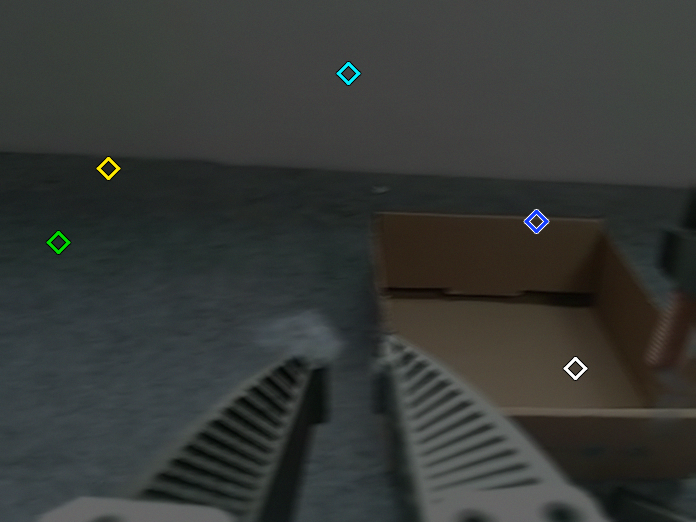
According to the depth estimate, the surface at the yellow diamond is 46.1 cm from the camera.
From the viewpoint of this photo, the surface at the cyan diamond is 44.2 cm away.
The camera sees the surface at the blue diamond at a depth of 34.3 cm.
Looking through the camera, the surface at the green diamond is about 38.0 cm away.
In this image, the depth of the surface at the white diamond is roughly 31.5 cm.
